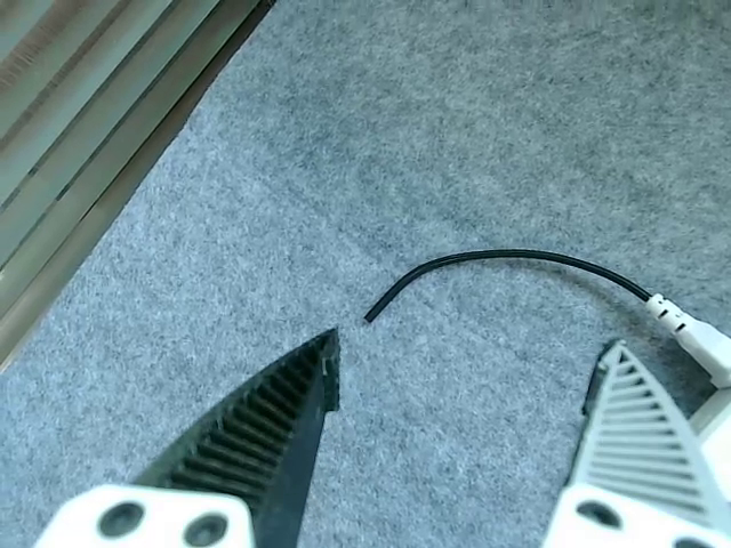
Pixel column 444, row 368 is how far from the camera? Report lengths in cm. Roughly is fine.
22 centimetres from the camera.
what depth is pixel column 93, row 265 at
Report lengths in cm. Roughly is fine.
I'd say 29 centimetres.
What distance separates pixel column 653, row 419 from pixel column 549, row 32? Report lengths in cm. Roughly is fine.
They're about 21 centimetres apart.
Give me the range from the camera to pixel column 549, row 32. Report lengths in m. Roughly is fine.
It's about 0.25 metres away.
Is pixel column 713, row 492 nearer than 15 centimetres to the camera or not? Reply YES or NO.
YES
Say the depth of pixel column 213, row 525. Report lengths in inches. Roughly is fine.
Roughly 3 inches from the viewpoint.
